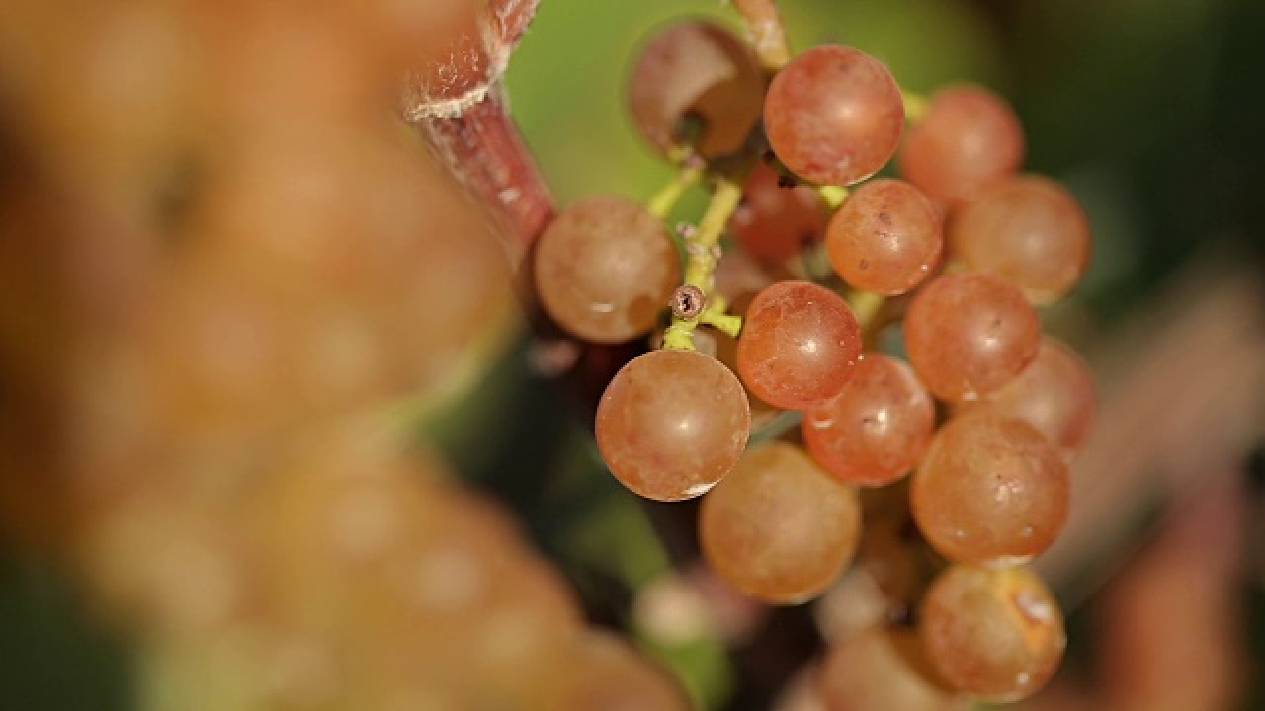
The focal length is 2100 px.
Query: the depth at the grape at [779, 526]? (Unit: mm) A rough figure will do.
Result: 197mm
Query: I want to know how far the grape stem at [706, 267] is from the camera. (Unit: mm) A rough figure will do.
Result: 183mm
Query: How far away does the spot at [748, 93] sit from the point where this was shot? (Unit: mm) A rough figure will do.
Result: 202mm
